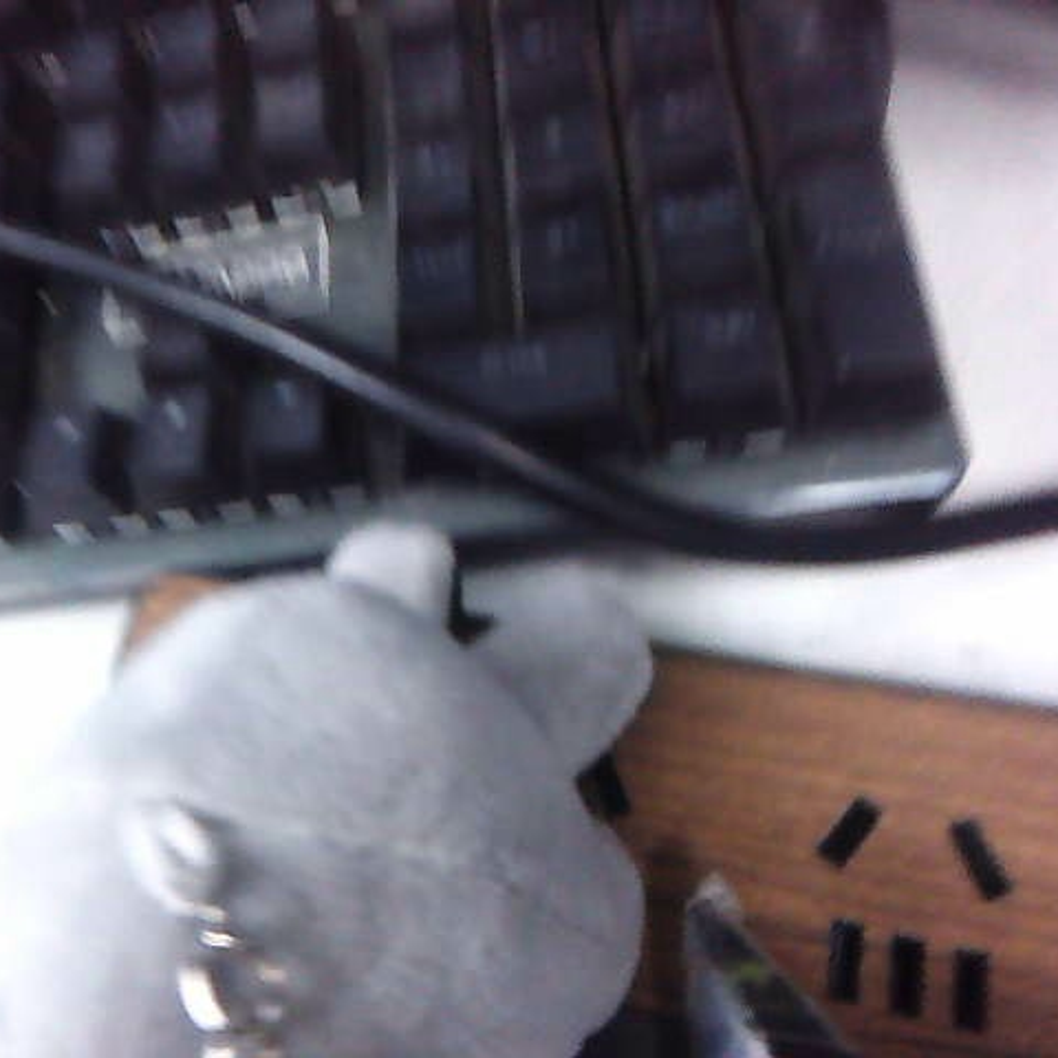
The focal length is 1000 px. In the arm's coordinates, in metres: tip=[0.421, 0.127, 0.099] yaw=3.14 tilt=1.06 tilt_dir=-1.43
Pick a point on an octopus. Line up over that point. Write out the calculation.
Octopus: pixel (351, 884)
Spot straight below the gripper: (289, 916)
Offset right in the picture ≈ 0.011 m
Offset up in the picture ≈ 0.000 m
Picture right, in the arm's axes = (cos(yaw), sin(yaw)) = (cos(3.14), sin(3.14)) = (-1.000, 0.002)
Picture up, in the arm's axes = (-sin(yaw), cos(yaw)) = (-0.002, -1.000)
Move = offset right × picture right + offset up × picture up = 0.011 × (-1.000, 0.002) + 0.000 × (-0.002, -1.000) = (-0.011, 0.000) m
Target = tip + move = (0.421, 0.127) + (-0.011, 0.000) = (0.410, 0.127) m
Length of the move = √((-0.011)² + 0.000²) = 0.011 m
Lined up before moving (within 0.02 m)? 0.011 < 0.02, so yes
